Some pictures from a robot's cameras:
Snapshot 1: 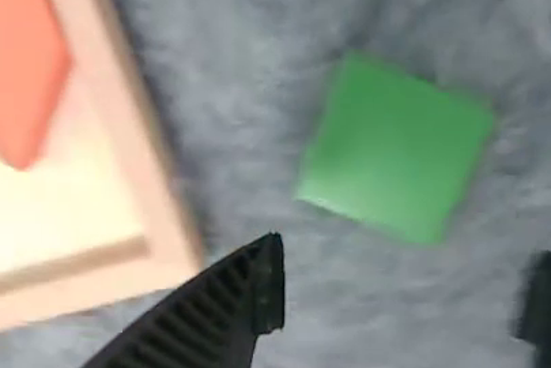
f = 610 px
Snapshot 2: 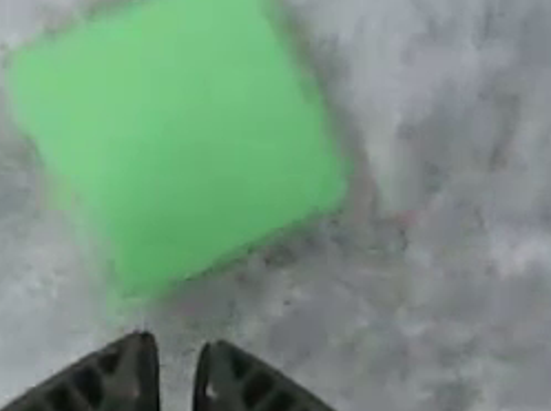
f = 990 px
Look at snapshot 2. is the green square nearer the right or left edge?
left

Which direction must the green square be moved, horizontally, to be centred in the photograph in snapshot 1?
left

